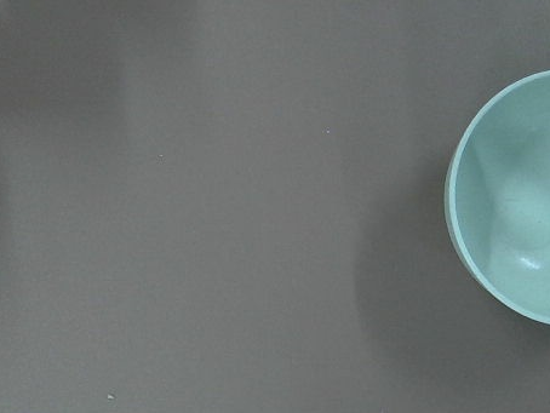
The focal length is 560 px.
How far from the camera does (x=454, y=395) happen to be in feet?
1.08

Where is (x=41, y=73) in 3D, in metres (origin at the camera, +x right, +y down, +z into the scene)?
(-0.134, -0.077, 0.335)

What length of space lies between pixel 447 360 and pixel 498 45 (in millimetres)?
196

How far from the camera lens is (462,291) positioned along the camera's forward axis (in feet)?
1.10

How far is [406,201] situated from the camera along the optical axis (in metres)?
0.34

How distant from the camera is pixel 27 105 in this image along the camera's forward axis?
1.095 ft

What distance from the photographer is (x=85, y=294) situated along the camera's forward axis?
1.071ft

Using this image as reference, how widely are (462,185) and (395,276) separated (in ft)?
0.22

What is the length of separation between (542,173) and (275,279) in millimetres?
174

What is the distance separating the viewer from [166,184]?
333 millimetres

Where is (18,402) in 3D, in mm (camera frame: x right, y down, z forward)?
(-145, 111, 320)

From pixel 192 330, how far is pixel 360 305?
10.0 cm

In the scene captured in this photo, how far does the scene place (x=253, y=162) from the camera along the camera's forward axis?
336 mm

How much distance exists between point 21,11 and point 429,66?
0.24 meters

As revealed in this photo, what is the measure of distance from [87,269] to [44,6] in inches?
6.09

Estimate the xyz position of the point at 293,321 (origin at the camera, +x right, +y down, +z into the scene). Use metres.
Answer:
(0.011, 0.068, 0.329)

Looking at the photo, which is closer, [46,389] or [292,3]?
[46,389]

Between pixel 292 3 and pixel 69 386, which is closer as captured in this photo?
pixel 69 386

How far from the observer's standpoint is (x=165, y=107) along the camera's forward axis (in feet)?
1.10

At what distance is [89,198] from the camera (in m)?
0.33
